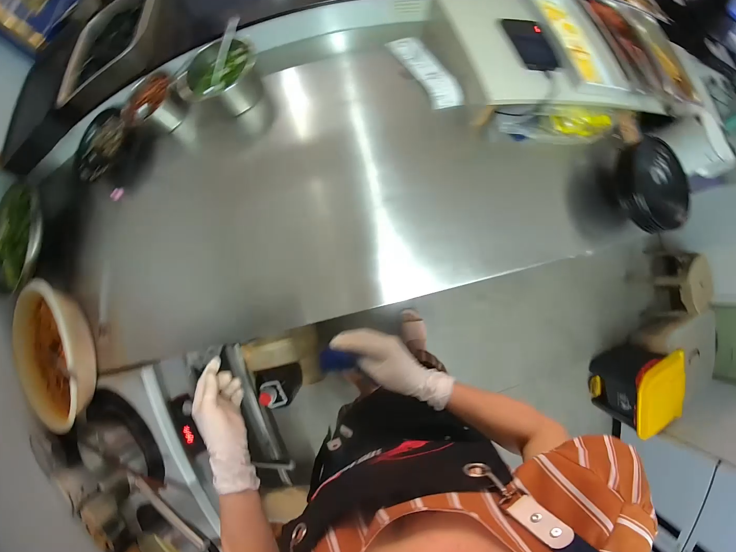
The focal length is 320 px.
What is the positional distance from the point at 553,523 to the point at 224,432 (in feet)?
1.245

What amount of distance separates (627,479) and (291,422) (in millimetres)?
1373

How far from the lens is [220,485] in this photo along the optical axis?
0.320 m

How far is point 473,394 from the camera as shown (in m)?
0.432

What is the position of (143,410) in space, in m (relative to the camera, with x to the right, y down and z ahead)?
(-0.502, 0.288, 0.533)

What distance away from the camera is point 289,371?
1101 mm

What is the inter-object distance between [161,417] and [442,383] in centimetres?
58.9

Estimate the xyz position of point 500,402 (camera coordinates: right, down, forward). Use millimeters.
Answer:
(188, 182, 406)

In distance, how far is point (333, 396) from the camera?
1261 mm

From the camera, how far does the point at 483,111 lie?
507mm

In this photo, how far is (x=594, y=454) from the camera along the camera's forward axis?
0.200 m

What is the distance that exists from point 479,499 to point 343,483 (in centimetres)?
15.5

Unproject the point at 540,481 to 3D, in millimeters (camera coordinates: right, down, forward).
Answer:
(143, 173, 200)

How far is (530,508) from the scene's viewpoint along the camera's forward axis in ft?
0.596

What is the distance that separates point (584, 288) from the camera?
4.126ft

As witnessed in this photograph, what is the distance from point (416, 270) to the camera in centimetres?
138.9

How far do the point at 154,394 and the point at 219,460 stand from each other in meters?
0.341
